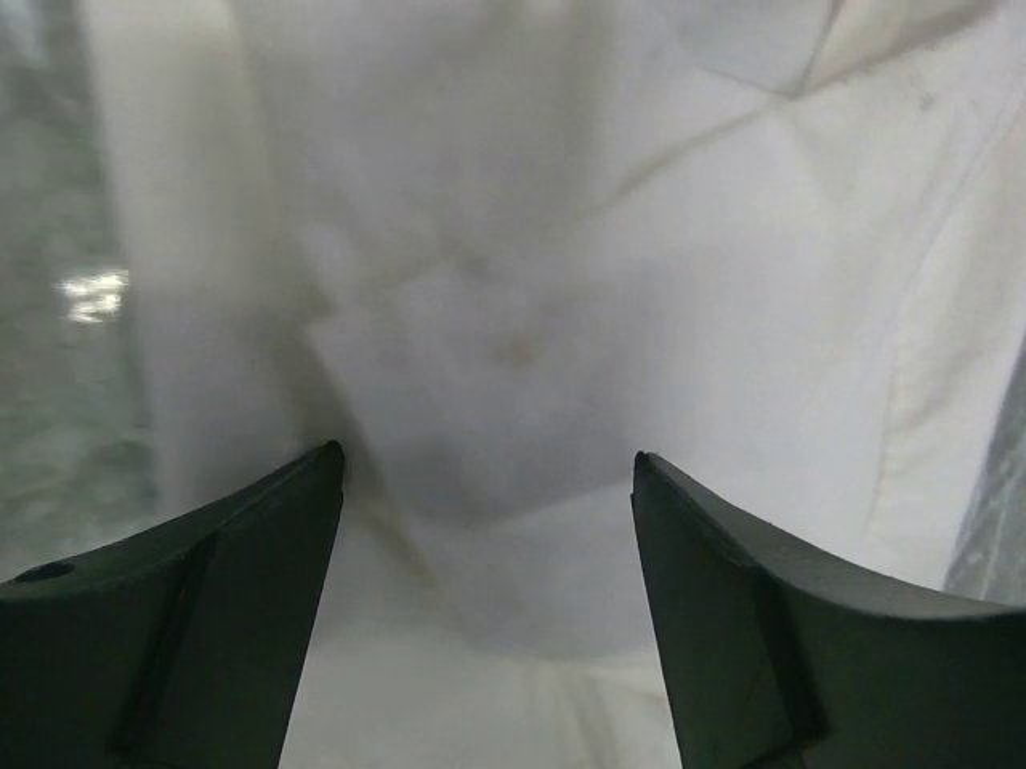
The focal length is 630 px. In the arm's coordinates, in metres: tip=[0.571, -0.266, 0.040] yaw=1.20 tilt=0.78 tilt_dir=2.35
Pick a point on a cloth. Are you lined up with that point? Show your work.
Cloth: pixel (515, 244)
Where the gripper would land, going straight down: (464, 444)
Offset right in the image ≈ 0.012 m
Offset up in the image ≈ 0.052 m
Image right, in the arm's axes = (cos(yaw), sin(yaw)) = (cos(1.20), sin(1.20)) = (0.362, 0.932)
Image up, in the arm's axes = (-sin(yaw), cos(yaw)) = (-0.932, 0.362)
Move = offset right * image right + offset up * image up = 0.012 * (0.362, 0.932) + 0.052 * (-0.932, 0.362) = (-0.044, 0.030) m
Target = tip + move = (0.571, -0.266) + (-0.044, 0.030) = (0.527, -0.236) m
Distance to move = sqrt((-0.044)^2 + 0.030^2) = 0.053 m
Lined up (within 0.02 m)? 0.053 >= 0.02, so no
